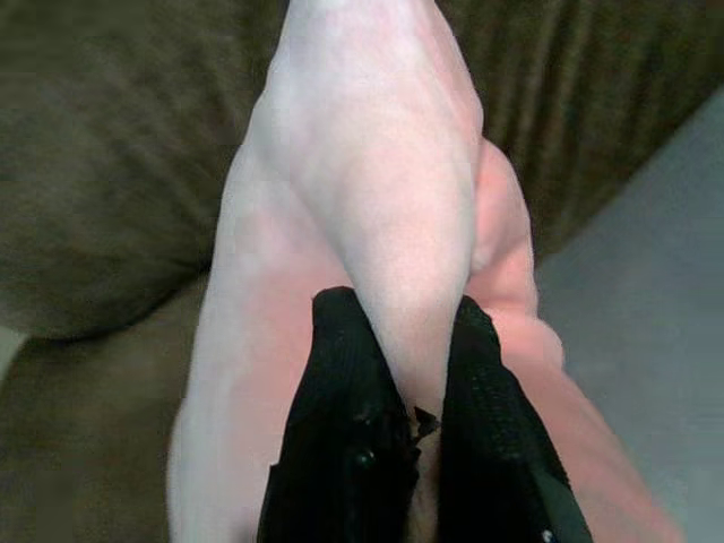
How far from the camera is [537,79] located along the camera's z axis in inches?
14.75

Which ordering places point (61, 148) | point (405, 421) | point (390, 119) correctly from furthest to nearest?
1. point (61, 148)
2. point (390, 119)
3. point (405, 421)

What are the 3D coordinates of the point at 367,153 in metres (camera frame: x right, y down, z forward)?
(0.001, -0.022, 0.089)

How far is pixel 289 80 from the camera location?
0.411 feet

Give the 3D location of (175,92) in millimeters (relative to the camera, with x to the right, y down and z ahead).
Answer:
(-164, -153, 402)

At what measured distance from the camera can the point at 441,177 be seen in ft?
0.258

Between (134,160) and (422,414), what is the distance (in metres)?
0.425

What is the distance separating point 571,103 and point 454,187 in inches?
13.94

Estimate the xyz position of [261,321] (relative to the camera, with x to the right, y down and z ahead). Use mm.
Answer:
(-27, 15, 124)

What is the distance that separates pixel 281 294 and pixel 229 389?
0.100 feet

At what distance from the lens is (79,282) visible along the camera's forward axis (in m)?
0.435

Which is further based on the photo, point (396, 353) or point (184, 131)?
point (184, 131)

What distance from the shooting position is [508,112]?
0.391 meters

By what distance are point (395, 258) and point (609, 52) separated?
0.376 m

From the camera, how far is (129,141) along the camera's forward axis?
15.88 inches

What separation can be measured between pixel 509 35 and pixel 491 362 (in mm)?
375

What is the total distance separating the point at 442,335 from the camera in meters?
0.066

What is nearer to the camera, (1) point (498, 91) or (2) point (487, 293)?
(2) point (487, 293)

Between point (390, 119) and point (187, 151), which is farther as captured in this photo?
point (187, 151)

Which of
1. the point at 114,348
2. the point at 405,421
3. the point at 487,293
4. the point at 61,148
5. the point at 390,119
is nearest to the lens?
the point at 405,421

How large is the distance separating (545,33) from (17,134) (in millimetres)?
420

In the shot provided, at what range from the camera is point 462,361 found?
65 millimetres

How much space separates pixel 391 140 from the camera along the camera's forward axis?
8.8 centimetres
